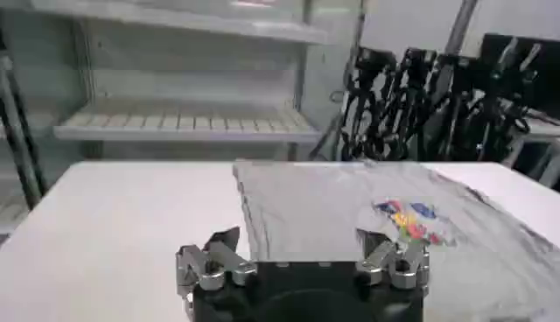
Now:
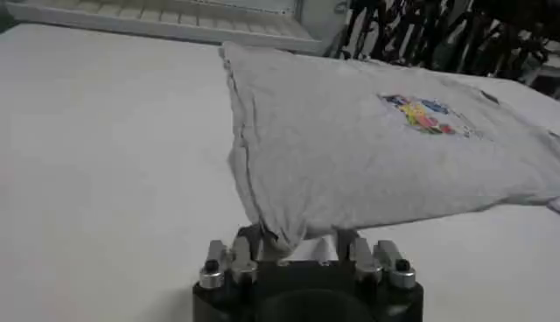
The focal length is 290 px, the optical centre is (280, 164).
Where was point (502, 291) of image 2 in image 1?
out of view
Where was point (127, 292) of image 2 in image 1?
out of view
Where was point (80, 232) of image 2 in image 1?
out of view
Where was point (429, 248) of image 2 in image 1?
out of view
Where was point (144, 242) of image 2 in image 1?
out of view
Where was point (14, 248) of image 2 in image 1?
out of view
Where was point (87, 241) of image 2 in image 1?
out of view
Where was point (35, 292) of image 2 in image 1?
out of view
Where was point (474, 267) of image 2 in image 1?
out of view
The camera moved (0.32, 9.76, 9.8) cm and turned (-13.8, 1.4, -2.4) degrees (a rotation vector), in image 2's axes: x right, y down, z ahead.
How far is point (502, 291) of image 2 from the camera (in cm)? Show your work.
Same point in image 1: out of view, so can't triangulate
Estimated depth ≈ 23.7 cm
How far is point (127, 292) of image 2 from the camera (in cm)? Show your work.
Same point in image 1: out of view, so can't triangulate
Estimated depth ≈ 18.5 cm
